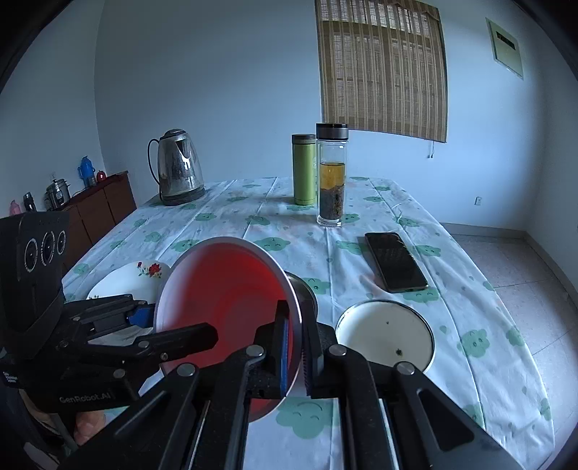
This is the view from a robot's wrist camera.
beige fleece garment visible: no
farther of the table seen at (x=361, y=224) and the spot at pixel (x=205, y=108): the spot at pixel (x=205, y=108)
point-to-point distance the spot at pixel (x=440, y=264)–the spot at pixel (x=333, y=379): 381 mm
